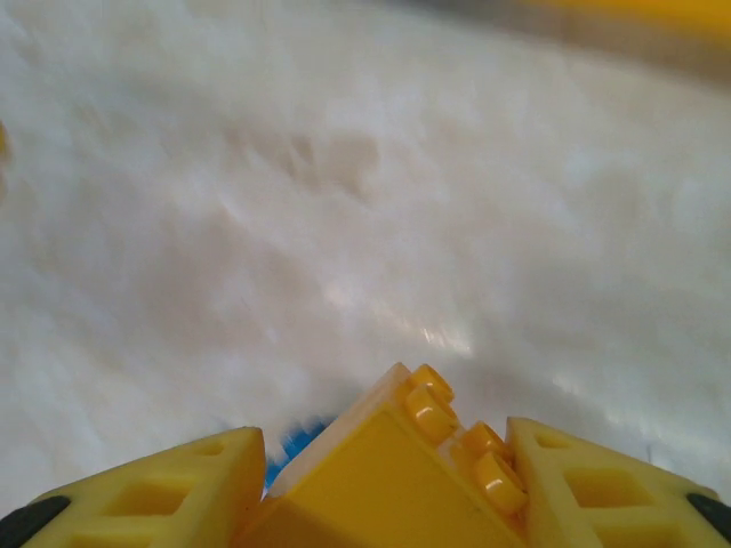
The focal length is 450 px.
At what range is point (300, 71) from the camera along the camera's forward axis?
19.9 centimetres

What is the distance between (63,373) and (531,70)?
0.248 metres

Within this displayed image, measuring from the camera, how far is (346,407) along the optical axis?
0.568 ft

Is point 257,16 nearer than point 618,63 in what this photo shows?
No

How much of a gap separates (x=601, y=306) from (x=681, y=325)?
0.024m

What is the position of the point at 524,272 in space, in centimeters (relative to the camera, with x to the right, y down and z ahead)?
(5.7, -0.2, 16.1)

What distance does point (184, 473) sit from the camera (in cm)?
7.0

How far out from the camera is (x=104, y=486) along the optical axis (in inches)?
2.60

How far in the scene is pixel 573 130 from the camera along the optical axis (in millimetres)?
162

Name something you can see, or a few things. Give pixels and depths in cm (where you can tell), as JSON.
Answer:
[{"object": "yellow brick", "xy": [377, 502], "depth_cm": 7.1}, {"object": "blue brick", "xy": [299, 440]}]

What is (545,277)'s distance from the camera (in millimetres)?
158

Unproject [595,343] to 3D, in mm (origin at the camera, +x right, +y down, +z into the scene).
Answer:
(78, 22, 151)

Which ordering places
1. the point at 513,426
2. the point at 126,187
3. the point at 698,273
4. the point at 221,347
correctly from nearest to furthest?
the point at 513,426 → the point at 698,273 → the point at 221,347 → the point at 126,187

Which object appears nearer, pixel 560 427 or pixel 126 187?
pixel 560 427

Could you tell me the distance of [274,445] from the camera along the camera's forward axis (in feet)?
0.587

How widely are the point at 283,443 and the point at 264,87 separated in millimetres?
155

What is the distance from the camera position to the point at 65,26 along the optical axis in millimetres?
248

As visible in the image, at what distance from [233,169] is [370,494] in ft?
0.549
